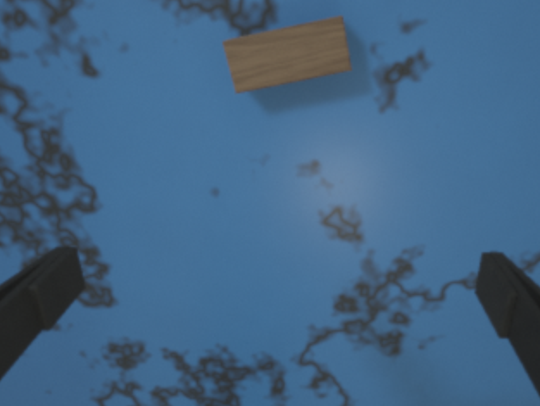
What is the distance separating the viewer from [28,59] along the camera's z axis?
0.231m

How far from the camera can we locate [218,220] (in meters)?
0.264

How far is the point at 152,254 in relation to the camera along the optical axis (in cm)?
27.9

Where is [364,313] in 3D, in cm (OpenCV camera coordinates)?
(6.7, 7.5, 28.5)

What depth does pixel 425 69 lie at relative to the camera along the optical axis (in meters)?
0.210

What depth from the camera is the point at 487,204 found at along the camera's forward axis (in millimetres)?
241

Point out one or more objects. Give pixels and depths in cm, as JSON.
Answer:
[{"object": "block", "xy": [288, 54], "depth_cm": 19.4}]

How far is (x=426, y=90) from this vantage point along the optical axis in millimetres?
215

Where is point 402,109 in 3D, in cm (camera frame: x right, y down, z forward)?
(7.6, -5.3, 22.1)

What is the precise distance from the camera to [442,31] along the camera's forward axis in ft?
0.659

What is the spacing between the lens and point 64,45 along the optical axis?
0.741ft
